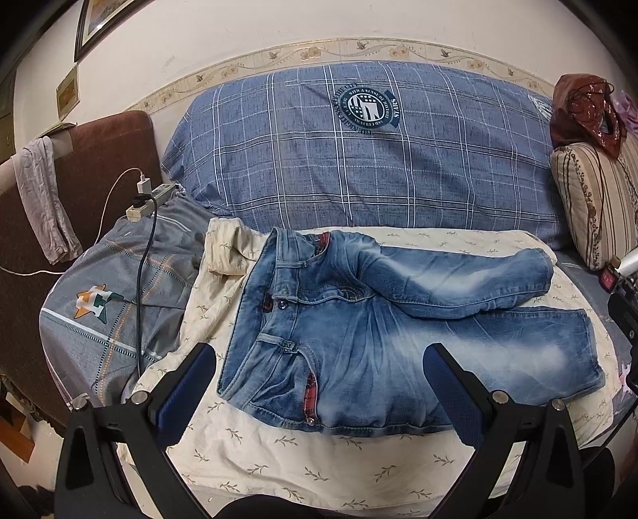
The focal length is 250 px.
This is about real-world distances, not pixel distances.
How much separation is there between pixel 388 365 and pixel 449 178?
452 millimetres

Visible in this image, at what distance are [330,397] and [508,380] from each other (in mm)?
229

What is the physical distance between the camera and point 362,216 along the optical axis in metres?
0.545

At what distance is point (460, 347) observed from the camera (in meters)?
0.277

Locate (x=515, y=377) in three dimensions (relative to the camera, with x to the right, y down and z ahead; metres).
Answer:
(0.255, 0.134, 0.218)

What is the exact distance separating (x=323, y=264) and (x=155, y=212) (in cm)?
39.9

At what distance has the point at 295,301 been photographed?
14.84 inches

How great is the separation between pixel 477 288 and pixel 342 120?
45.5 centimetres

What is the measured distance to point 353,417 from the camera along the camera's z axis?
0.214 metres

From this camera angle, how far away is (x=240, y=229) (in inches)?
19.03

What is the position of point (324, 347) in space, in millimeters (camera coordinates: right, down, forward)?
(8, 88, 288)

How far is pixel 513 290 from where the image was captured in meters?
0.288

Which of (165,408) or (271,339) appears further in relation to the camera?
(271,339)

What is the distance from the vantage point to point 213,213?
56.5cm

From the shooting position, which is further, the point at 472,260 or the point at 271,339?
the point at 472,260

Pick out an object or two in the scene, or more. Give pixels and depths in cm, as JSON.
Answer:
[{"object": "power strip", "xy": [150, 202], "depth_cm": 51.1}, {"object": "cream leaf-print sheet", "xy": [255, 447], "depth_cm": 22.0}, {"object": "large blue plaid cushion", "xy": [359, 152], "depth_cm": 50.2}, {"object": "grey cushion", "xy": [112, 304], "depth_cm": 29.7}]

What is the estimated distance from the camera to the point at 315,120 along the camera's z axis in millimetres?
492
